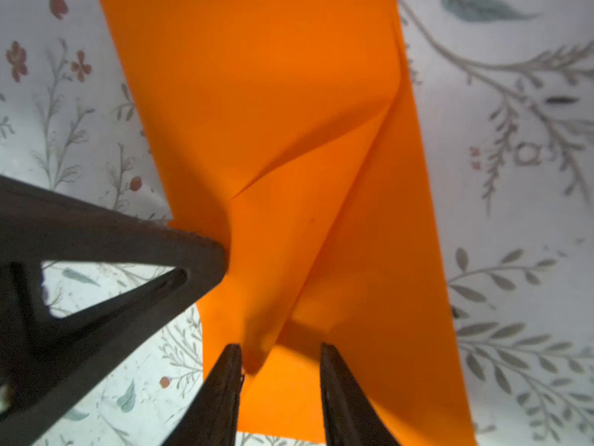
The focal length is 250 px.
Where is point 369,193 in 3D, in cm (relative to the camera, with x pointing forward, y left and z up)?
(8.5, -2.4, 0.9)

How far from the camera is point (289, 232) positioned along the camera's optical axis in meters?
0.094

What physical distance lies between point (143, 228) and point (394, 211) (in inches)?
3.16

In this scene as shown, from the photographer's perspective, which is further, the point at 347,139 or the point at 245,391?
the point at 245,391

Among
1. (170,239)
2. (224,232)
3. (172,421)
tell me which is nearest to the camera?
(170,239)

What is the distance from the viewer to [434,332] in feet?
0.290

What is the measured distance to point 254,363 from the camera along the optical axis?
0.360 ft

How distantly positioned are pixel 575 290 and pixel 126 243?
130mm

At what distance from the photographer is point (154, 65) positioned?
96 millimetres

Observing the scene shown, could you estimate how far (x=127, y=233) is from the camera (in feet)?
0.228

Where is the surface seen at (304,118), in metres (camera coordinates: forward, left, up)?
(0.086, -0.002, 0.034)

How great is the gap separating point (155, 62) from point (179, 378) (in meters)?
0.139

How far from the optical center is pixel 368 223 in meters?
0.087

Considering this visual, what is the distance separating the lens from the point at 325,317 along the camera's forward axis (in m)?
0.097

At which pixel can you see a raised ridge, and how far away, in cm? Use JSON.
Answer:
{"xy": [315, 247], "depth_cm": 9.3}

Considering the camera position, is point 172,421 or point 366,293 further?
point 172,421

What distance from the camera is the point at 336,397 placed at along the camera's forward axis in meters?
0.071

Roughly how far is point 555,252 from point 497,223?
0.016 m
